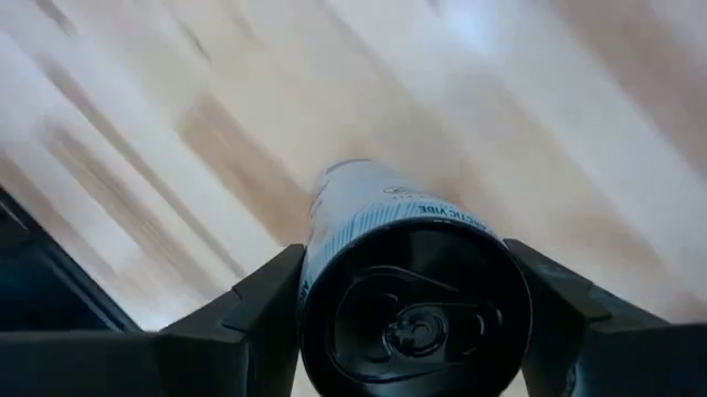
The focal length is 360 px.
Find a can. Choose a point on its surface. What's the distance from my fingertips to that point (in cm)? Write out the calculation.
Where the fingertips would meet: pixel (395, 261), depth ≈ 10.9 cm
Can: pixel (413, 299), depth ≈ 8.3 cm
Ahead = object depth - fingertip depth = 8.3 - 10.9 = -2.6 cm
Right of the fingertips ≈ 0.2 cm
Down from the fingertips ≈ 0.4 cm
Total distance = sqrt(ahead^2 + right^2 + down^2) = sqrt((-2.6)^2 + 0.2^2 + 0.4^2) = 2.6 cm
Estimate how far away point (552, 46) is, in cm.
20.4
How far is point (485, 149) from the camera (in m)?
0.220
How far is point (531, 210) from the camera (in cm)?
22.3
